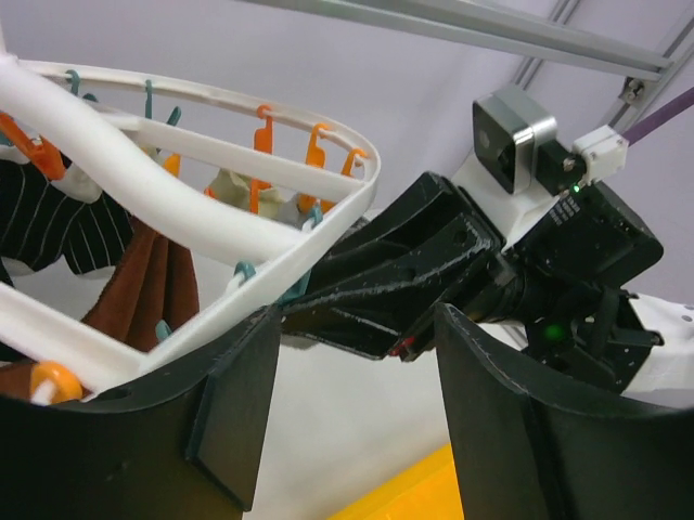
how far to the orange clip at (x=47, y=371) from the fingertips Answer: 9.7 centimetres
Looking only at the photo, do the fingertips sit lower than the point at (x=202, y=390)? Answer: no
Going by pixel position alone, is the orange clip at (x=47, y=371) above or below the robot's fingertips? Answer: below
